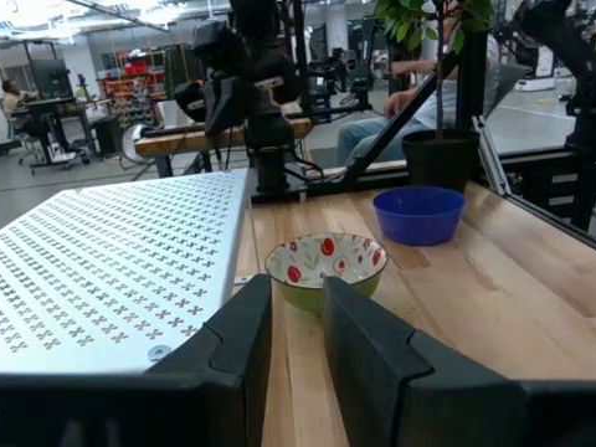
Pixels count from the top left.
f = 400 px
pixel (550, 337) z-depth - 33 cm
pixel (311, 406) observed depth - 29 cm
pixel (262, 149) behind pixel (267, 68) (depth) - 18 cm
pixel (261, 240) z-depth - 56 cm
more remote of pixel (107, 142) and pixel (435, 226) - pixel (107, 142)
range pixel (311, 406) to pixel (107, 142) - 406 cm
